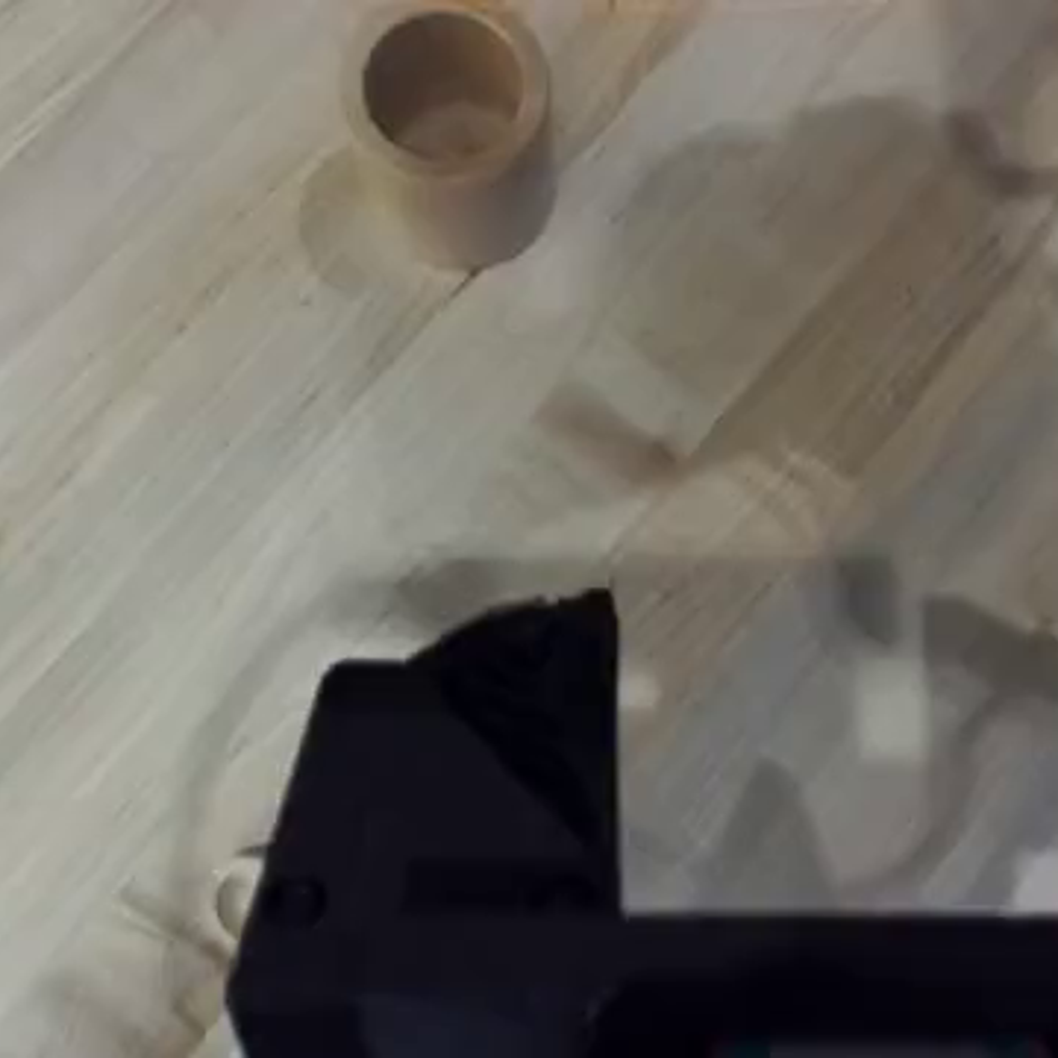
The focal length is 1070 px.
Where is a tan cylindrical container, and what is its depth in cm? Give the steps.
Position in the image: (448, 74)
Edge pixels: (355, 139), (546, 130)
Span in the image = √((546 − 355)² + (139 − 130)²) = 191 px
Real span ≈ 5.1 cm
Distance from the camera = focal length × real span / span in the image = 1070 × 5.1 / 191 = 28.6 cm
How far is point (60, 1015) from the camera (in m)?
0.304
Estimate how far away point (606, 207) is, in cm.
35.0
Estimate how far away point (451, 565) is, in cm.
32.9
